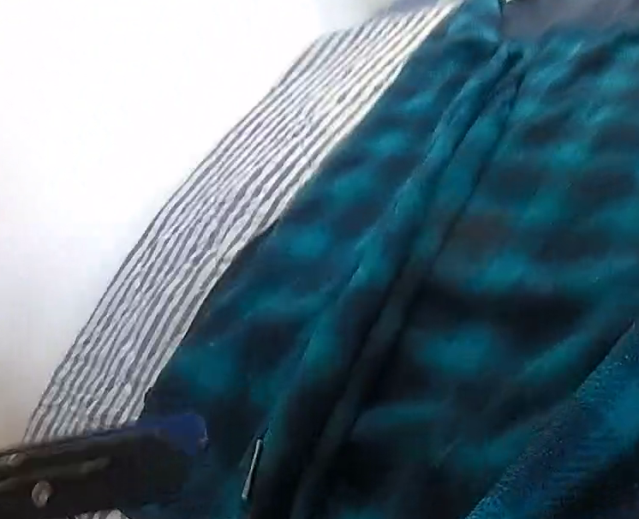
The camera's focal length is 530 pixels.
Looking through the camera, pixel (116,471) is about fifteen centimetres away.
For pixel (477,170) versus pixel (587,30), the deeper object is pixel (587,30).
Pixel (602,340) lies at roughly twenty centimetres from the camera.
Comparing how far pixel (372,131) and pixel (322,385) are from the camera, the farther is pixel (372,131).
